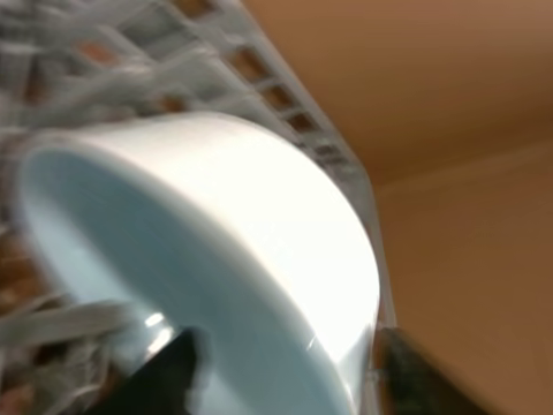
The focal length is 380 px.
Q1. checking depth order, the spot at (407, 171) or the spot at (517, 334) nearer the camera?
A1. the spot at (517, 334)

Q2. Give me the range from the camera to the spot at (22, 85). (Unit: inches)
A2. 7.8 inches

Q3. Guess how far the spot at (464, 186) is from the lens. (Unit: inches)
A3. 22.9 inches

